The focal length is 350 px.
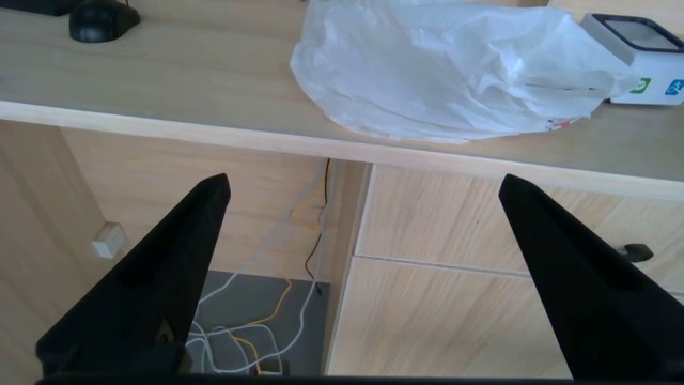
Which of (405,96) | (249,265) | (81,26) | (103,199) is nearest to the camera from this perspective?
(405,96)

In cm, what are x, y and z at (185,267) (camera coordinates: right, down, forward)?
(-4.0, 1.7, 9.1)

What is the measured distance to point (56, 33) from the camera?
36.5 cm

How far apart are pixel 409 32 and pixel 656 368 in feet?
0.703

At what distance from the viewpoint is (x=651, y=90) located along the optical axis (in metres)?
0.383

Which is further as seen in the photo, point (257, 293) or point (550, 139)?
point (257, 293)

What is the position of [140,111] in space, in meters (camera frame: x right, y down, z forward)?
(-0.155, -0.069, 0.269)

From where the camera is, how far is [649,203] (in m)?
0.302

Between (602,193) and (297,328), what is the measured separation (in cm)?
97.8

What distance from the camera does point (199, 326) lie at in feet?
3.582

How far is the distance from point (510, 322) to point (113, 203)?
106.1 cm

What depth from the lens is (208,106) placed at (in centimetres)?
28.7

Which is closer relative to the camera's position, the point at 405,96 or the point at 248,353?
the point at 405,96

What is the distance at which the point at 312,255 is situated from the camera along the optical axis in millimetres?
1114

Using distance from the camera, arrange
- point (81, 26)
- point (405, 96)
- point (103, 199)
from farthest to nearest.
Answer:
point (103, 199)
point (81, 26)
point (405, 96)

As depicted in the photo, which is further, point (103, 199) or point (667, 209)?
point (103, 199)

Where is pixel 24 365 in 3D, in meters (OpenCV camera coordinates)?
(-0.805, 0.416, 0.886)

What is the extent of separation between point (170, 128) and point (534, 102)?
26.9cm

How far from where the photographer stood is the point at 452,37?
213mm

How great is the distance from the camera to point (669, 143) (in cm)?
33.1

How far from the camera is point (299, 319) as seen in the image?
112.3 centimetres

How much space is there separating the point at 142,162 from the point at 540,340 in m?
0.942

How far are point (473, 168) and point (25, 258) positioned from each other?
1013 millimetres
